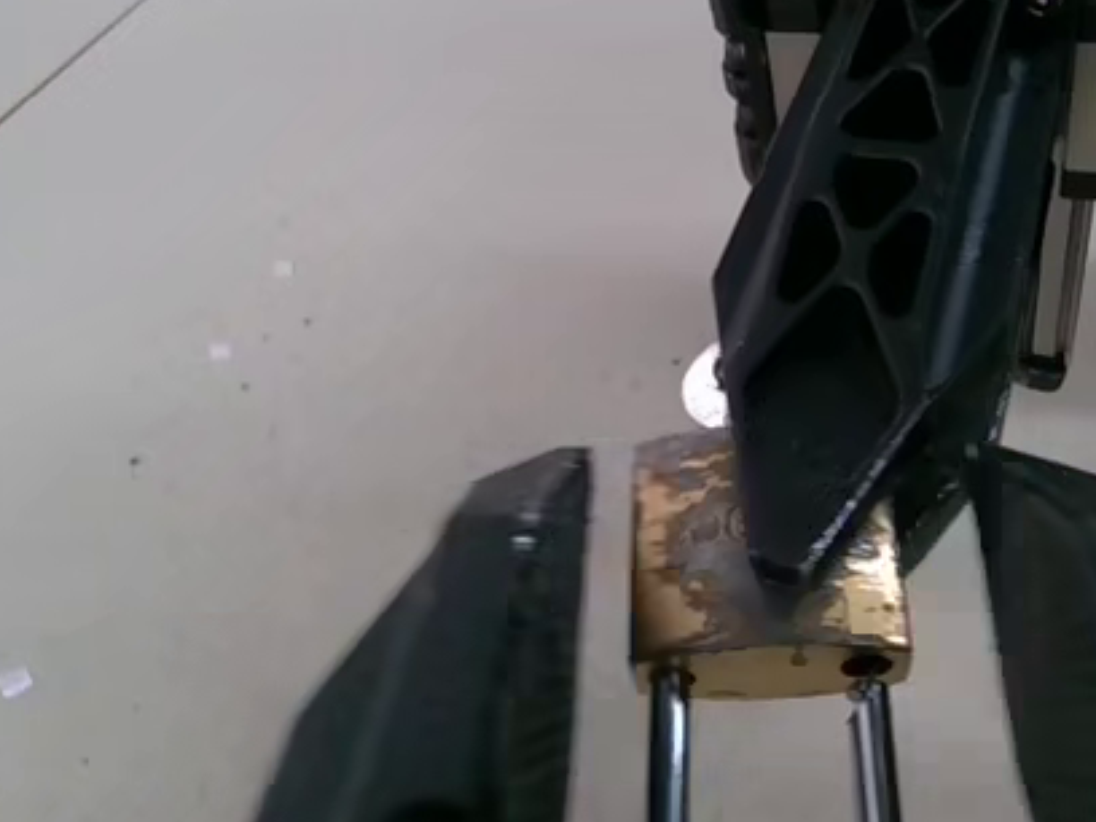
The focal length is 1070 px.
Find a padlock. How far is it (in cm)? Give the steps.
Pixel: (718, 632)
Endpoints: (651, 706), (887, 706)
Span in pixels = 887 - 651 = 236 px
True span ≈ 2.2 cm
Depth = focal length · true span / span in pixels = 1070 · 2.2 / 236 = 10.0 cm
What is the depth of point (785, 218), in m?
0.098
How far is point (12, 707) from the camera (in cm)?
17.4
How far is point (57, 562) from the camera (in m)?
0.196
